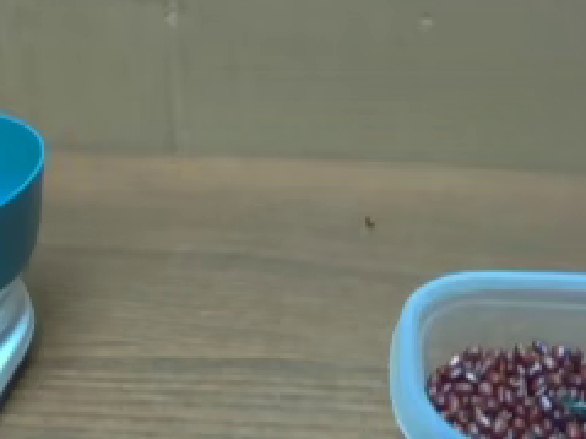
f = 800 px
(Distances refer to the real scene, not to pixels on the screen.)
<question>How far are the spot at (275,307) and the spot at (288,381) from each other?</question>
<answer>~63 mm</answer>
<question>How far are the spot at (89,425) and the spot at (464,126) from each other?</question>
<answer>~367 mm</answer>
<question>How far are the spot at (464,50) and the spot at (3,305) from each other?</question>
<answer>~372 mm</answer>
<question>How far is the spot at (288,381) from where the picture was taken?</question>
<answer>~398 mm</answer>
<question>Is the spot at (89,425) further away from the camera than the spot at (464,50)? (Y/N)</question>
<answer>N</answer>
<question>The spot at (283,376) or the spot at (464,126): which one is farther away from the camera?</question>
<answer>the spot at (464,126)</answer>
